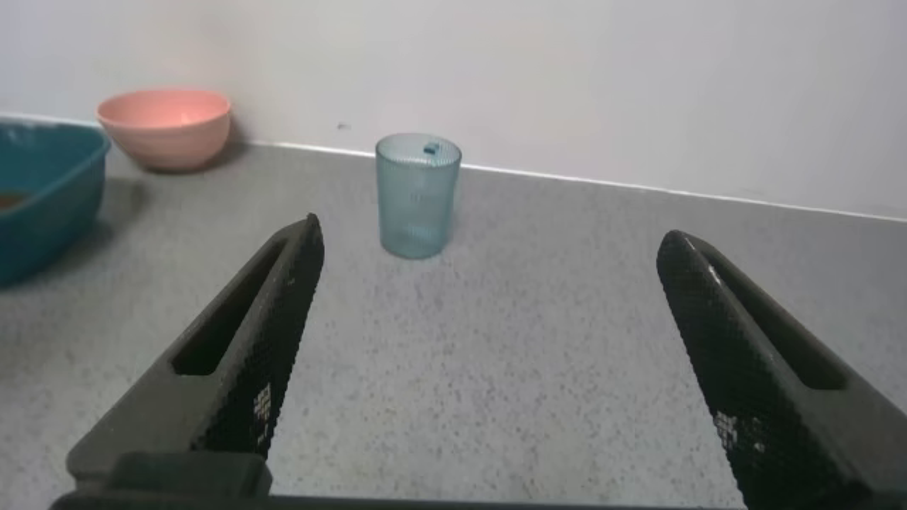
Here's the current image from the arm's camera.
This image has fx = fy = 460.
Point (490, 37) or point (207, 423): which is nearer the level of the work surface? point (490, 37)
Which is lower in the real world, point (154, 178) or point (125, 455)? point (154, 178)
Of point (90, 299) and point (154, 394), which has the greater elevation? point (154, 394)
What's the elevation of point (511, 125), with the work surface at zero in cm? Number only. 6.9
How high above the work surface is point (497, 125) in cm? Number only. 6.7
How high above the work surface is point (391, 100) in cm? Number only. 8.3
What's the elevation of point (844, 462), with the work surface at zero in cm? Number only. 23.4
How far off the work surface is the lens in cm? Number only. 28.8
